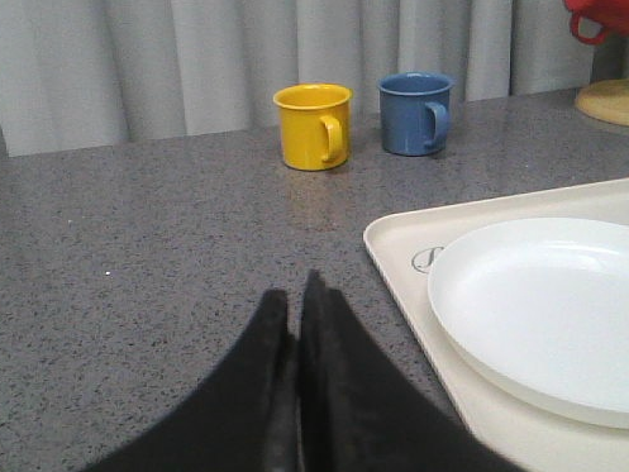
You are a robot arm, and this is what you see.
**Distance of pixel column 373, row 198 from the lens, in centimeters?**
55.1 centimeters

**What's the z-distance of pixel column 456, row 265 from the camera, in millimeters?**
424 millimeters

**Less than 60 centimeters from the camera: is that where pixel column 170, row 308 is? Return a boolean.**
true

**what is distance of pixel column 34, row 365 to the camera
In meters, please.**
0.380 meters

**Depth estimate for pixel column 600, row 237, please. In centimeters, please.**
44.0 centimeters

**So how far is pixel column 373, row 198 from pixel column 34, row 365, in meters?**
0.301 meters

